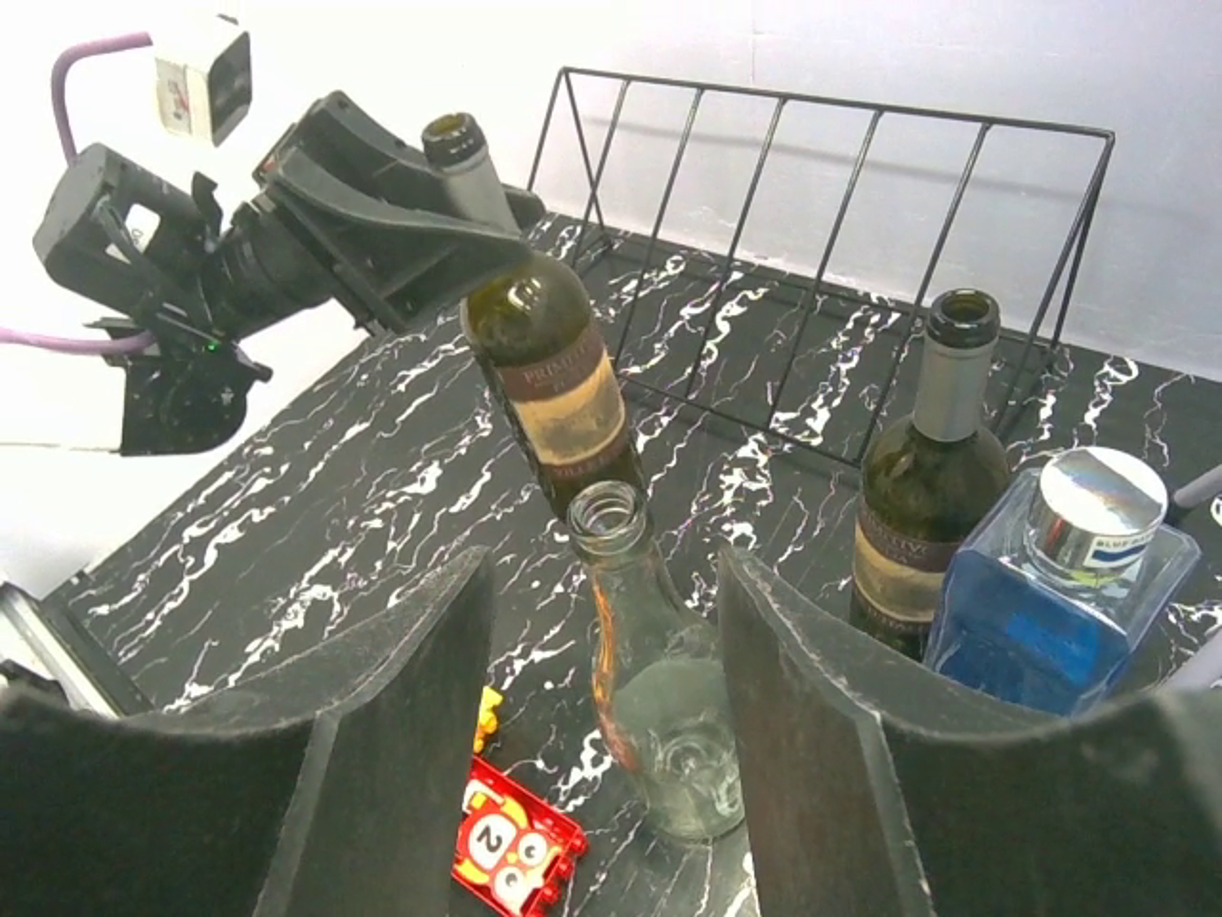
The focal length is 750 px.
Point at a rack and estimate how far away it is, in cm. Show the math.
Position in the image: (1016, 392)
Opposite edges: (789, 444), (829, 99)
Span in the image = √((829 − 789)² + (444 − 99)²) = 347 px
Actual span ≈ 31.4 cm
Distance from the camera = focal length × actual span ÷ span in the image = 750 × 31.4 ÷ 347 = 67.9 cm
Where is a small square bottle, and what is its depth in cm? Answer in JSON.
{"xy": [1058, 583], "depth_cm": 24.0}
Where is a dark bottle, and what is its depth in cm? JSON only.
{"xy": [531, 333], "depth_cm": 40.1}
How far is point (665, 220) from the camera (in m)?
0.885
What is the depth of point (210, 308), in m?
0.403
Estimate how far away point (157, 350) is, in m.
0.394
